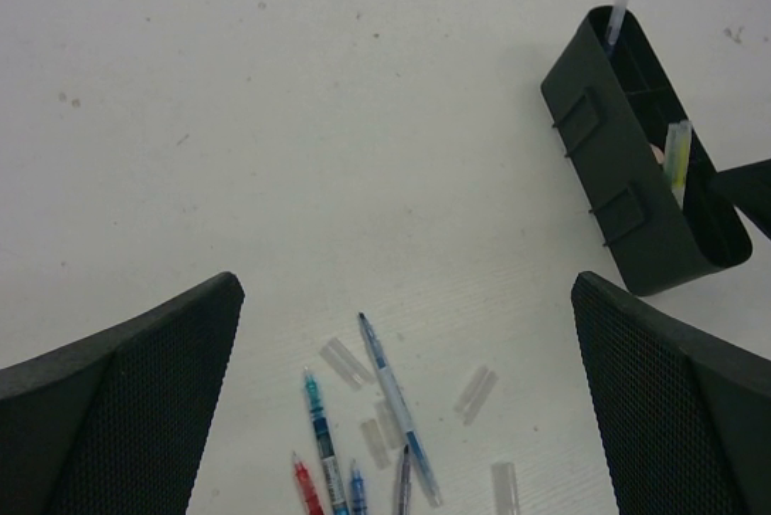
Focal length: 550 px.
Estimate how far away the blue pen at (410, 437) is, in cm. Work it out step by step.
Real size ≈ 14.6 cm
Edge pixels: (359, 314), (439, 505)
Size in the image = sqrt((439 - 359)^2 + (505 - 314)^2) = 207 px
Depth = focal length * real size / size in the image = 550 * 14.6 / 207 = 38.8 cm
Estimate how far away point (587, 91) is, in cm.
47.5
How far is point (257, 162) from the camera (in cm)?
44.9
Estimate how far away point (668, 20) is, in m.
0.639
